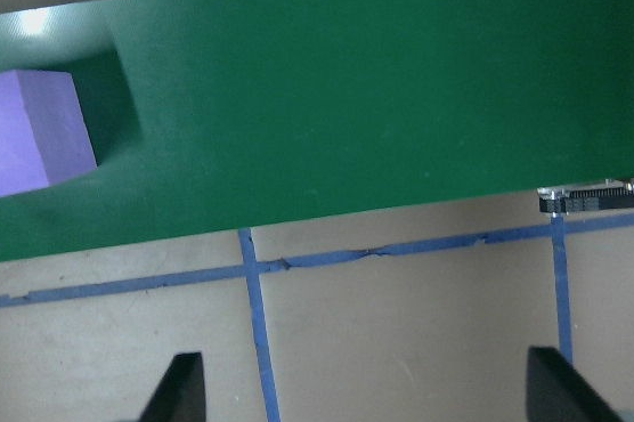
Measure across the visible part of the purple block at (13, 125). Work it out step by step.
Real span ≈ 6.2 cm
Edges: (2, 73), (27, 191)
Apparent span = √((27 - 2)² + (191 - 73)²) = 121 px
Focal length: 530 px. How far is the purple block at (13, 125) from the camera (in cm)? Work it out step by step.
Depth = focal length × real span / apparent span = 530 × 6.2 / 121 = 27.2 cm
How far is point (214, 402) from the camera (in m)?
0.433
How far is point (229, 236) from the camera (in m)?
0.413
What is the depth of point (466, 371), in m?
0.431
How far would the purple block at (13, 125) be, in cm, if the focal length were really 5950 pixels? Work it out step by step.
Depth = focal length × real span / apparent span = 5950 × 6.2 / 121 = 304.9 cm
